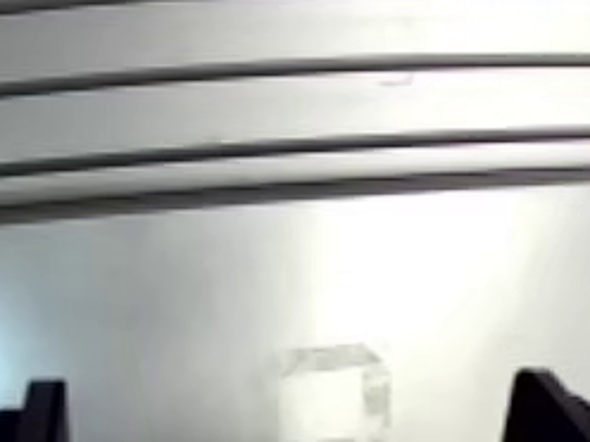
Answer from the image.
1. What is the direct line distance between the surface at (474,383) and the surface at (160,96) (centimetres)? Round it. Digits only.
30
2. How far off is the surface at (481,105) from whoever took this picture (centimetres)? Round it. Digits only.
57
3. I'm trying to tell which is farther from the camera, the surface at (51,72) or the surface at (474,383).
surface at (474,383)
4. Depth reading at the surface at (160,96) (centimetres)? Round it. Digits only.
53
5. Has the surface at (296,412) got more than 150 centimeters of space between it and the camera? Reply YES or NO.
NO
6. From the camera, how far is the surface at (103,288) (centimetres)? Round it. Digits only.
56
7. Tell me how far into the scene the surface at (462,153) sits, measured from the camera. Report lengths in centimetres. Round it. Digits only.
58
